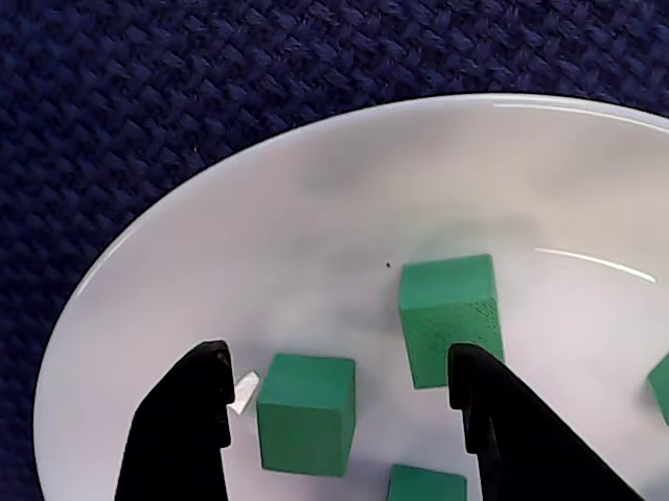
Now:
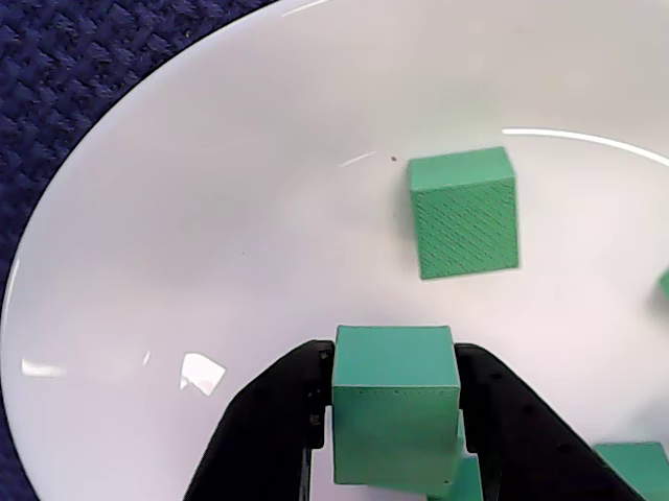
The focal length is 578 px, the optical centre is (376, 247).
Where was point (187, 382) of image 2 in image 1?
hidden
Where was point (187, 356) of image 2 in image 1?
hidden
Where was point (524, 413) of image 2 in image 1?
on the gripper
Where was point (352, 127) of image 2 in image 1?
[348, 243]
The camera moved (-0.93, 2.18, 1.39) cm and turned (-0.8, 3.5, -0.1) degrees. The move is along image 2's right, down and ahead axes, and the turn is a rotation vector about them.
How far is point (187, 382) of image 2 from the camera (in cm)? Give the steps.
Same point in image 1: hidden, so can't triangulate
Depth by eye ~ 14.5 cm
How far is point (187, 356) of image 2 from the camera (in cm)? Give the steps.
Same point in image 1: hidden, so can't triangulate
Depth by eye ~ 14.3 cm
